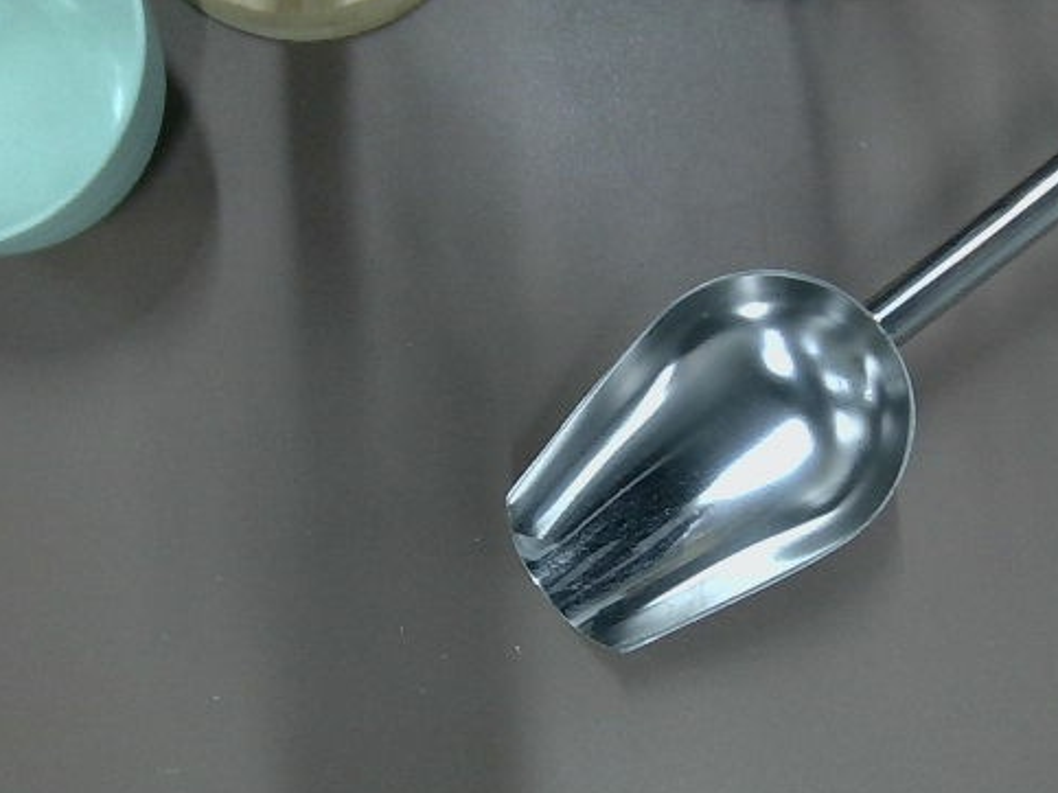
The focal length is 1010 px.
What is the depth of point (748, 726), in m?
0.36
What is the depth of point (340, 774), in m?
0.37
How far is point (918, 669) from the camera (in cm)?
36.1
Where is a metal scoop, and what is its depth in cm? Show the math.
Position in the image: (745, 439)
Edge pixels: (744, 272), (910, 438)
Size in pixels = √((910 - 744)² + (438 - 272)²) = 235 px
True size ≈ 7.5 cm
Depth = focal length × true size / size in pixels = 1010 × 7.5 / 235 = 32.2 cm
